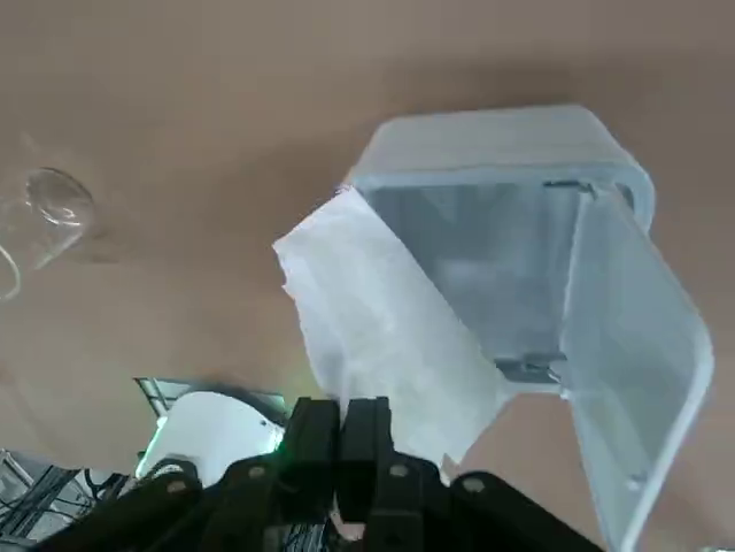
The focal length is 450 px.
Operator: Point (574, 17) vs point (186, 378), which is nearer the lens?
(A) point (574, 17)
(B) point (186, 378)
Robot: (A) point (574, 17)
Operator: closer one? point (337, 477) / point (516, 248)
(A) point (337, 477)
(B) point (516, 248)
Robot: (A) point (337, 477)
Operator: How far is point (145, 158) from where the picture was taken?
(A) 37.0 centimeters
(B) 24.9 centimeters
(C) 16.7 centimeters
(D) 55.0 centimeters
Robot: (A) 37.0 centimeters
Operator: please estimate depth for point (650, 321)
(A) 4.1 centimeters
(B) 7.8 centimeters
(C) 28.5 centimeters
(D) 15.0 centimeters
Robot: (D) 15.0 centimeters
